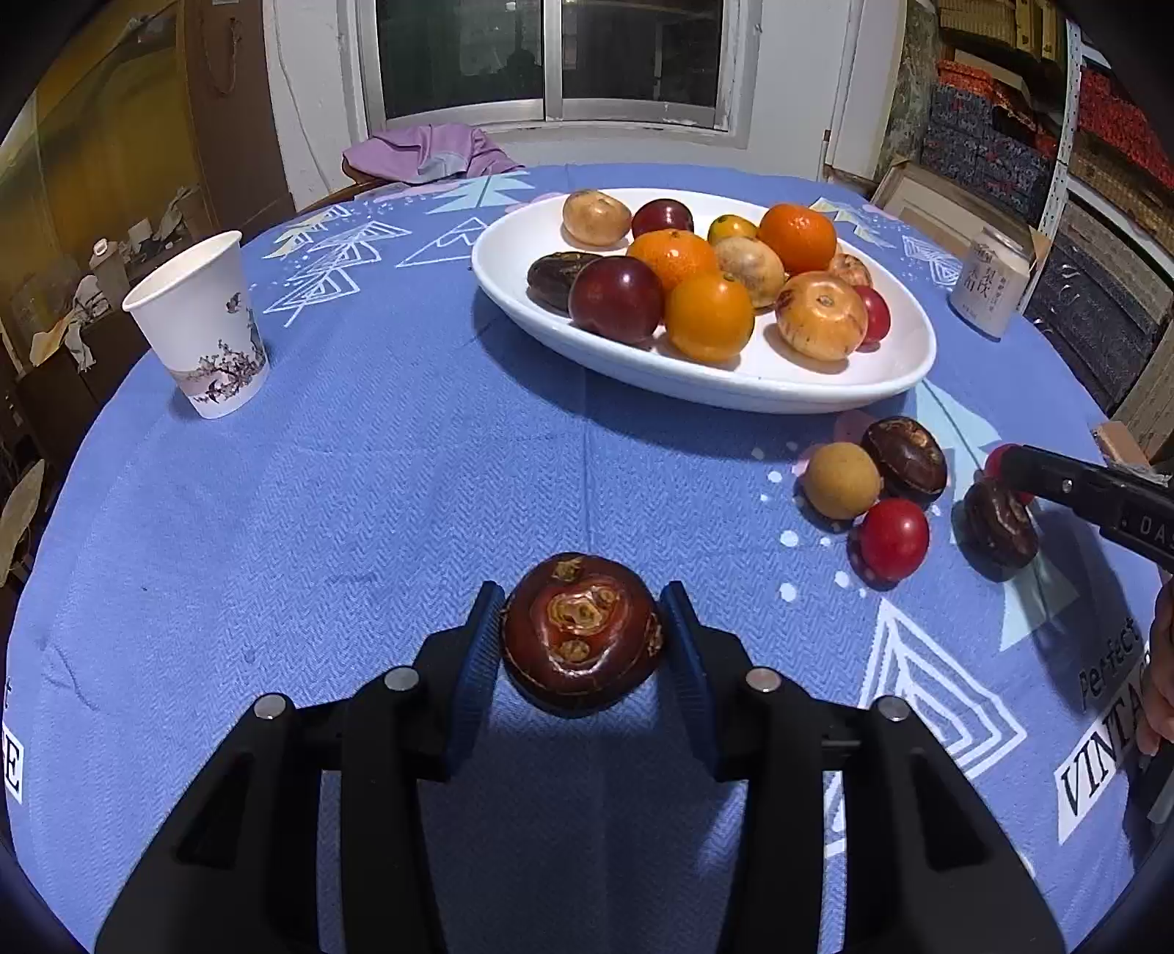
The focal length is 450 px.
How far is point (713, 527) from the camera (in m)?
0.144
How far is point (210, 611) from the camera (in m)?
0.116
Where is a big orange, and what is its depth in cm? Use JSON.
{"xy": [800, 236], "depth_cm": 19.7}
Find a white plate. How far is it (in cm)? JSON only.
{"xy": [527, 240], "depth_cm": 24.7}
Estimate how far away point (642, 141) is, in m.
1.023
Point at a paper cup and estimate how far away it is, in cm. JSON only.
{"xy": [210, 356], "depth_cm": 15.8}
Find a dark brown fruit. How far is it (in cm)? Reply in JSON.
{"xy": [580, 627], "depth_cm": 10.3}
